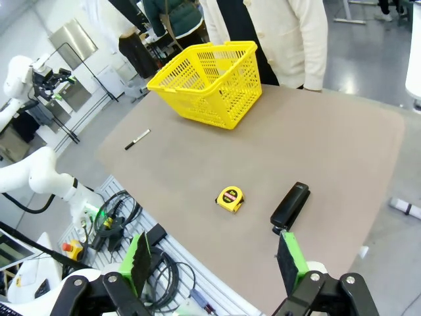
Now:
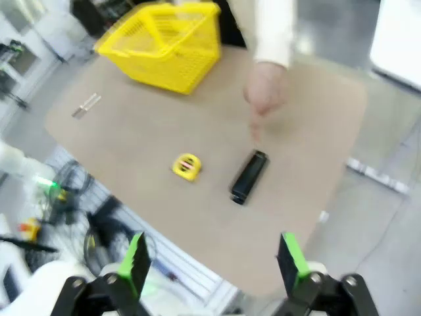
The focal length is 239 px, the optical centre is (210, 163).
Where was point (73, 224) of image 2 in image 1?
[115, 251]
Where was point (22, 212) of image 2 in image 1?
[66, 234]
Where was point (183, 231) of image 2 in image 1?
[223, 260]
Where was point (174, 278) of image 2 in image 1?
[211, 310]
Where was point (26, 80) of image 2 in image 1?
[76, 113]
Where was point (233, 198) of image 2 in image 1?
[274, 229]
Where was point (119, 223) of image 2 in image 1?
[161, 252]
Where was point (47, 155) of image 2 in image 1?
[97, 185]
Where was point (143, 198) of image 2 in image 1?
[186, 227]
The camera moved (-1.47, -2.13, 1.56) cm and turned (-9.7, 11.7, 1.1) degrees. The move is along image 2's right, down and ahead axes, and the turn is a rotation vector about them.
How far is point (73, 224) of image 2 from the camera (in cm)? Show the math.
Match in image 1: (115, 251)
Lens distortion: too large to triangulate
Depth by eye: about 79.3 cm
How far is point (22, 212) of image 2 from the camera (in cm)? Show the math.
Match in image 1: (66, 234)
Lens distortion: too large to triangulate
Depth by eye: about 93.1 cm
